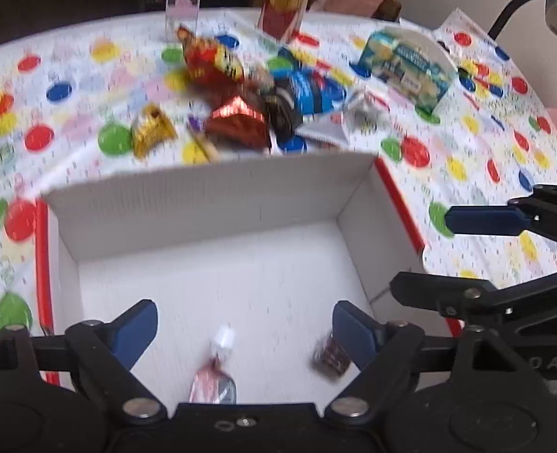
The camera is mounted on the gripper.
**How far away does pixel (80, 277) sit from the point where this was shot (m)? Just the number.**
0.285

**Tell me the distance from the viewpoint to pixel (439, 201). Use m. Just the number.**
0.447

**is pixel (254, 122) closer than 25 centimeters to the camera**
nope

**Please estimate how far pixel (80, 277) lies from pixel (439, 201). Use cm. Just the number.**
44.0

